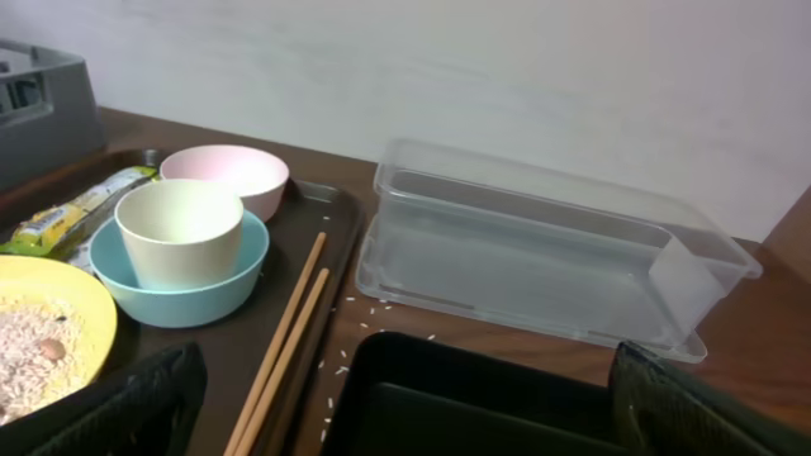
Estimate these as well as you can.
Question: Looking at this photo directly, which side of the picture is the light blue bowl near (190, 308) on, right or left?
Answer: left

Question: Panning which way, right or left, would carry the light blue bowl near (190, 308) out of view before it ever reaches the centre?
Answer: right

